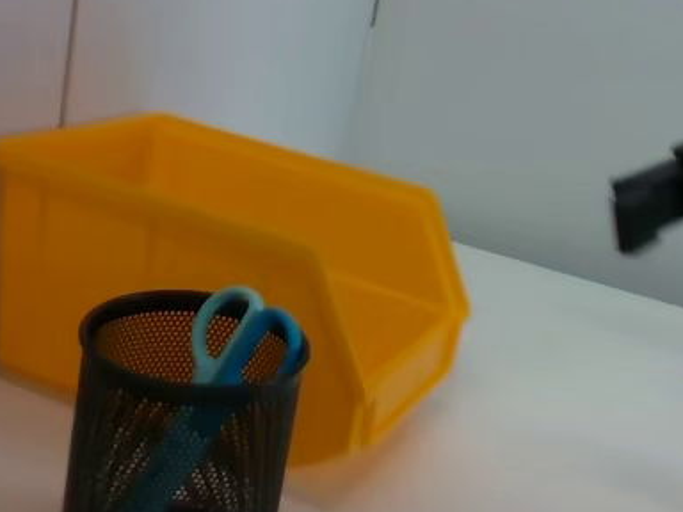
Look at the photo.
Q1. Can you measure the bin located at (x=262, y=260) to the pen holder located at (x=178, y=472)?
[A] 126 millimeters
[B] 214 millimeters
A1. A

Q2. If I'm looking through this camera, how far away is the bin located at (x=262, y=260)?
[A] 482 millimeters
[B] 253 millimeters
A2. A

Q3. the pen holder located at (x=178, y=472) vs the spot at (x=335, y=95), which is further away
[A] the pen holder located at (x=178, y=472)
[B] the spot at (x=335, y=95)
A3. B

